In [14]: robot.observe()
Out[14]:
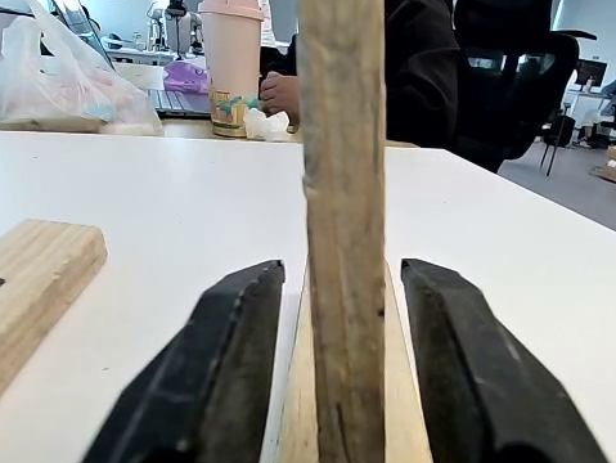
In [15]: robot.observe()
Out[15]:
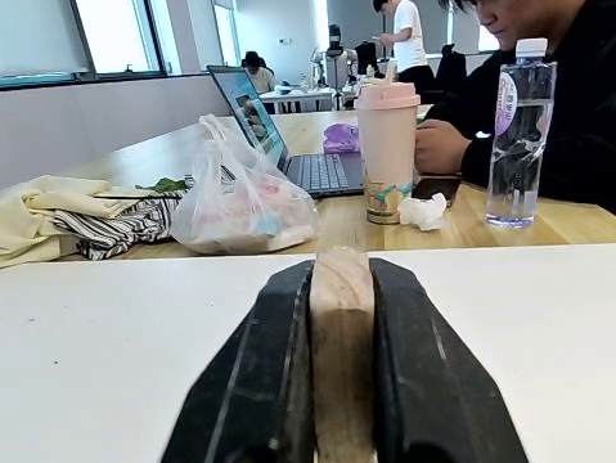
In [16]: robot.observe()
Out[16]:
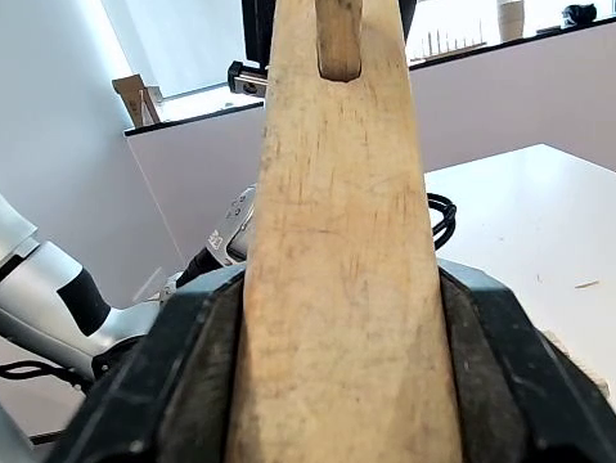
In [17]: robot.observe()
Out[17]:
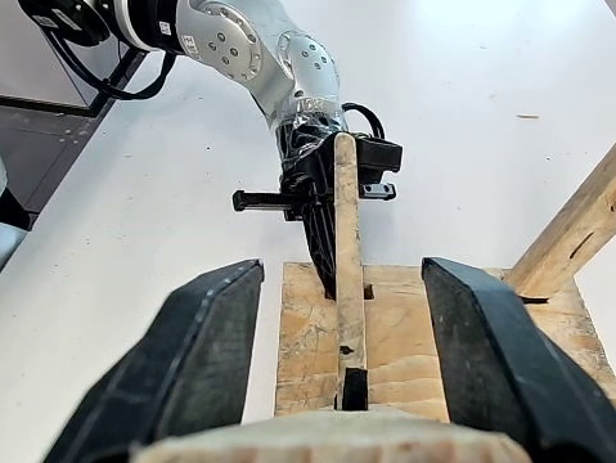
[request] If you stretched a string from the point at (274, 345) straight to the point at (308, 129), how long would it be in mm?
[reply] 157 millimeters
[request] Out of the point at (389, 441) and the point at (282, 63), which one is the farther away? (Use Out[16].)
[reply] the point at (282, 63)
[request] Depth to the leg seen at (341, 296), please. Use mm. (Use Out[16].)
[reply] 79 millimeters
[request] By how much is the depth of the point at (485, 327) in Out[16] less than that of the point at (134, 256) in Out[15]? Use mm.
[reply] 479 millimeters
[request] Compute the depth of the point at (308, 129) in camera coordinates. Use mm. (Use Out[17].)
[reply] 288 millimeters
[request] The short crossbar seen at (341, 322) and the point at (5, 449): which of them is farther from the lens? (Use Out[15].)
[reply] the point at (5, 449)
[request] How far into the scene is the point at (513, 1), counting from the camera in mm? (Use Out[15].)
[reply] 711 millimeters
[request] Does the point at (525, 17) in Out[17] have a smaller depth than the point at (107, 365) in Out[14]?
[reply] no
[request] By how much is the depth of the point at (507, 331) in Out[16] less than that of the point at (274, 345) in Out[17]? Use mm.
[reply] 212 millimeters
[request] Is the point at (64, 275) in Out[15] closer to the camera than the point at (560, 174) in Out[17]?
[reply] no
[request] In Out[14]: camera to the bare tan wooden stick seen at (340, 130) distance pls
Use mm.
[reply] 58 millimeters
